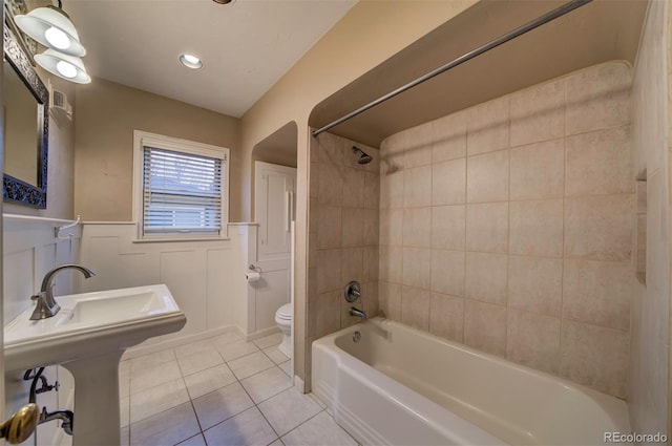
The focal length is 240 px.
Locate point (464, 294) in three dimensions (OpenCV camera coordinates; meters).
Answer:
(0.91, 0.50, 1.70)

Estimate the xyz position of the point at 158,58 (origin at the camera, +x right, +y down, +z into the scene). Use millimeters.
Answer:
(-1332, -1234, 1802)

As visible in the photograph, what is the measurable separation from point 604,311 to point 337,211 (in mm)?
1616

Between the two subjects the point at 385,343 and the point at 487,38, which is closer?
the point at 487,38

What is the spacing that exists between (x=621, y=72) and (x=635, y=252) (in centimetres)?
89

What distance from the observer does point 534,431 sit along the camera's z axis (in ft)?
4.33

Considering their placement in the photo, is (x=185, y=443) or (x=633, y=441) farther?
(x=185, y=443)

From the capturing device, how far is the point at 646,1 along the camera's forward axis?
87 cm

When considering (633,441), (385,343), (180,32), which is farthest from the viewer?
(385,343)

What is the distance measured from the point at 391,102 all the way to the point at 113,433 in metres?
2.34

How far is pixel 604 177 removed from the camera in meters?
1.23

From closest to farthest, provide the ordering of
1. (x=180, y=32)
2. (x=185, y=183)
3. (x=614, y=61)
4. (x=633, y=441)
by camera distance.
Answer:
(x=633, y=441), (x=614, y=61), (x=180, y=32), (x=185, y=183)

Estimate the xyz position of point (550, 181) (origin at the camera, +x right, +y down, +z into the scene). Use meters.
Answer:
(1.23, -0.24, 1.38)

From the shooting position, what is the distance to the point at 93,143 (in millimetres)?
2004

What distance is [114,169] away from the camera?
2109 mm

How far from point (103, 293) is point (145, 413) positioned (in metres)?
0.82

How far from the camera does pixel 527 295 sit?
4.74 feet

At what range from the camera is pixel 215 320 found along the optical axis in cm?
262

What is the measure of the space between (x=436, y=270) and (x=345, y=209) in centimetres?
85

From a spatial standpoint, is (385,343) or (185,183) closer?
(385,343)

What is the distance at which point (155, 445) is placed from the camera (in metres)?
1.34

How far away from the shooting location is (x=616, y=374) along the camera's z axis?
1.19m

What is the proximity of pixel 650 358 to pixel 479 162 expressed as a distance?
3.97ft
